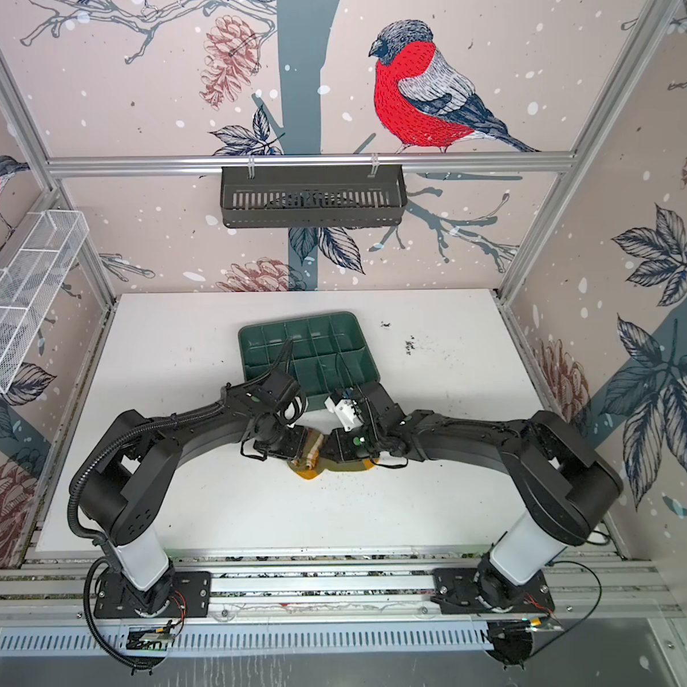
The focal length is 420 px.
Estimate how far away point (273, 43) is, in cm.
79.9
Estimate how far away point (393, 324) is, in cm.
116.1
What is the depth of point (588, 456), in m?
0.49
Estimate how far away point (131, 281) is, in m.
1.23
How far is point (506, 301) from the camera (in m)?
1.26
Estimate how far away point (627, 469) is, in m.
0.82
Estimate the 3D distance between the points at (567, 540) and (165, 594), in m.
0.58
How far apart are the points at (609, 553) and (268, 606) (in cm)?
66.7
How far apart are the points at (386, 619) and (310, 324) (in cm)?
63.1
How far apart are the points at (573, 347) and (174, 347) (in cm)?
98.4
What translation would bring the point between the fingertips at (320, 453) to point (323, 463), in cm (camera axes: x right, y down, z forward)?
0.3, 1.7, -1.6
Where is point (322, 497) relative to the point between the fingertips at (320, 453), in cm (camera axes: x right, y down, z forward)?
0.0, 8.3, -3.0
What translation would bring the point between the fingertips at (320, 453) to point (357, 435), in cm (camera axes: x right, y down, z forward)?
6.1, -6.2, -10.1
